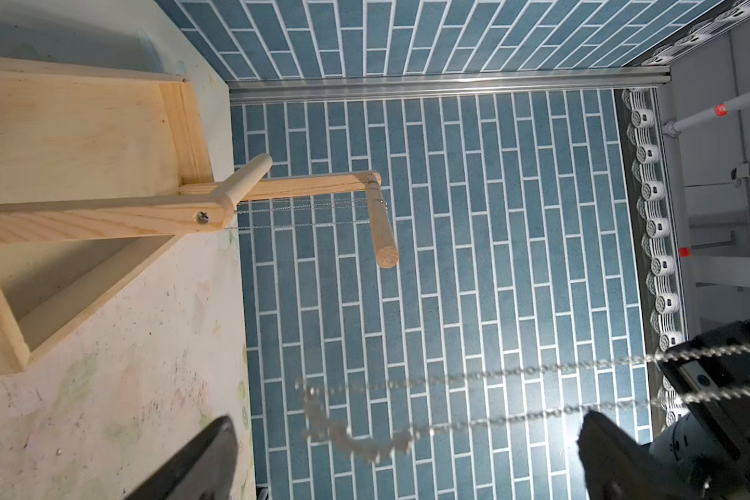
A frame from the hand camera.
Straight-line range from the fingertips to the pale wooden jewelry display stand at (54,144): 32.5 cm.
